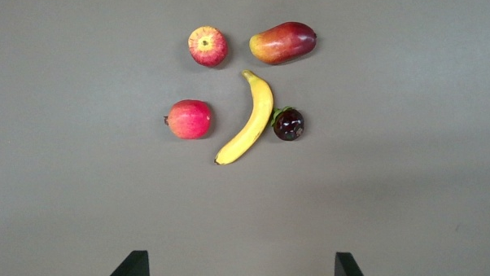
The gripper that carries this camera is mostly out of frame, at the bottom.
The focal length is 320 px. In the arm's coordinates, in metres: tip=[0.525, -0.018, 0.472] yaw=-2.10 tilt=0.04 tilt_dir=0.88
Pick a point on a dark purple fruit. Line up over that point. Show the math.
Dark purple fruit: pixel (286, 120)
Where the gripper would land: (266, 160)
Gap right in the image ≈ 0.040 m
Gap up in the image ≈ 0.079 m
Image right, in the arm's axes = (cos(yaw), sin(yaw)) = (cos(-2.10), sin(-2.10)) = (-0.505, -0.863)
Image up, in the arm's axes = (-sin(yaw), cos(yaw)) = (0.863, -0.505)
Move = gap right * image right + gap up * image up = 0.040 * (-0.505, -0.863) + 0.079 * (0.863, -0.505) = (0.048, -0.074) m
Goal = tip + move = (0.525, -0.018) + (0.048, -0.074) = (0.573, -0.092) m
Distance to move = sqrt(0.048^2 + (-0.074)^2) = 0.088 m
Already lined up (within 0.02 m)? 0.088 >= 0.02, so no
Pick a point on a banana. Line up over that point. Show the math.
Banana: pixel (243, 141)
Where the gripper would land: (266, 160)
Gap right in the image ≈ -0.042 m
Gap up in the image ≈ 0.042 m
Image right, in the arm's axes = (cos(yaw), sin(yaw)) = (cos(-2.10), sin(-2.10)) = (-0.505, -0.863)
Image up, in the arm's axes = (-sin(yaw), cos(yaw)) = (0.863, -0.505)
Move = gap right * image right + gap up * image up = -0.042 * (-0.505, -0.863) + 0.042 * (0.863, -0.505) = (0.057, 0.015) m
Goal = tip + move = (0.525, -0.018) + (0.057, 0.015) = (0.582, -0.003) m
Distance to move = sqrt(0.057^2 + 0.015^2) = 0.059 m
Already lined up (within 0.02 m)? 0.059 >= 0.02, so no
